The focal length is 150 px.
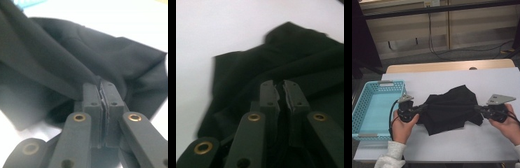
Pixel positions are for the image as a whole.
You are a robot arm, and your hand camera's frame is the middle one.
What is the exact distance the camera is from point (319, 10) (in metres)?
0.439

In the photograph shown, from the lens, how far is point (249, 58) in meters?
0.215

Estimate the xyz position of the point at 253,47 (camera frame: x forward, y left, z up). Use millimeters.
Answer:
(261, 11, 63)

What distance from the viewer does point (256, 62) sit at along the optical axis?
0.213m

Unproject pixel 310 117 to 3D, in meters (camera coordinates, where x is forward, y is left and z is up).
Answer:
(0.072, -0.024, -0.016)

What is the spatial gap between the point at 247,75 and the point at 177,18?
168 millimetres

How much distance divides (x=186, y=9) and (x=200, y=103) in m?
0.201

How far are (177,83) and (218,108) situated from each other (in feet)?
0.203

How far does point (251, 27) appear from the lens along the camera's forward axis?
296 mm

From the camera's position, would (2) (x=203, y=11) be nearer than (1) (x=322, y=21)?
Yes

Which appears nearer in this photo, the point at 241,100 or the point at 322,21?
the point at 241,100

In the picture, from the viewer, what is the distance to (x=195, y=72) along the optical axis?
20.0 centimetres

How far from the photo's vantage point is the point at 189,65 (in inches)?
8.04

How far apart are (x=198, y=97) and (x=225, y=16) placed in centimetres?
18.7

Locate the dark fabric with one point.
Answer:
[332, 66]

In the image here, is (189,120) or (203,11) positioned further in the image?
(203,11)

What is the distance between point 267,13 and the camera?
34.7 cm

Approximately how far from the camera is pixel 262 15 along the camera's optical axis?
33.4cm
